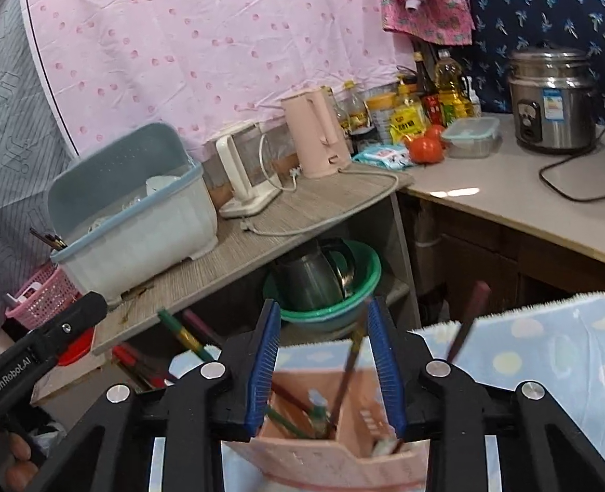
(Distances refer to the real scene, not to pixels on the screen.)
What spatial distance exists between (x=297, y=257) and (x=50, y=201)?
66.3cm

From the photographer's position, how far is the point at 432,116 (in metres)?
0.934

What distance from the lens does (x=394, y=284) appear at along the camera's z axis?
932 mm

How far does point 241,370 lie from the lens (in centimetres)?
8.3

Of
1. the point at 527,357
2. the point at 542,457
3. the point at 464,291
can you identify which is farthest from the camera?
the point at 464,291

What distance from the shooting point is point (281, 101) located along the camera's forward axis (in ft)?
2.713

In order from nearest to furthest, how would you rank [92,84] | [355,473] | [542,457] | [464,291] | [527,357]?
[542,457] < [355,473] < [527,357] < [92,84] < [464,291]

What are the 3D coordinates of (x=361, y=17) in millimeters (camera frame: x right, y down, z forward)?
(197, -814, 927)

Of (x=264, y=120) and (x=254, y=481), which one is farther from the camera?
(x=264, y=120)

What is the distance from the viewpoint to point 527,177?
56.9 centimetres

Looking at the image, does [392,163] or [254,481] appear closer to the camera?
[254,481]

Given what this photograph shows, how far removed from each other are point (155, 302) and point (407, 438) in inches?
25.13

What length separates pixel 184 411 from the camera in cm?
6.4

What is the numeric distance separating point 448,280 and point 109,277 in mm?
954

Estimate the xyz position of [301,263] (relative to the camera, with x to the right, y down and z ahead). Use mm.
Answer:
(-3, 45, 832)

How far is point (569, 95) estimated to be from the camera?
48.3 cm

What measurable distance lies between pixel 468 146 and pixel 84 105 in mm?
1038

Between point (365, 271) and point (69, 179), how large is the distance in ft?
2.722

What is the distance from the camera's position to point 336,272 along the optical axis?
0.884 m

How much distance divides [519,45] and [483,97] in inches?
12.53

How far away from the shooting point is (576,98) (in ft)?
1.573

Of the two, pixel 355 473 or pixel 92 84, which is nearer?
pixel 355 473

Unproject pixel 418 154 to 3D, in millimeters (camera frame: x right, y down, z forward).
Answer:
(306, -242, 789)
